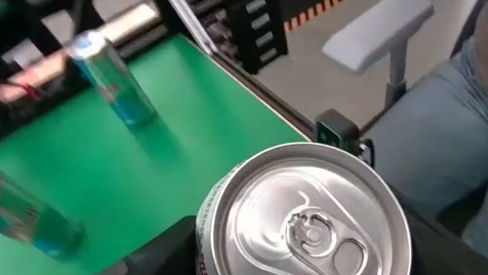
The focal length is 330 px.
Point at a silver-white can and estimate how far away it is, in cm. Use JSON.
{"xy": [306, 242], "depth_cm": 8.5}
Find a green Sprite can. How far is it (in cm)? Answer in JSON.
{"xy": [93, 54], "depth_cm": 40.8}
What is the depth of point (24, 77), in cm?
60.9
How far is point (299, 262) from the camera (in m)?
0.083
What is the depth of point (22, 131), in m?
0.562
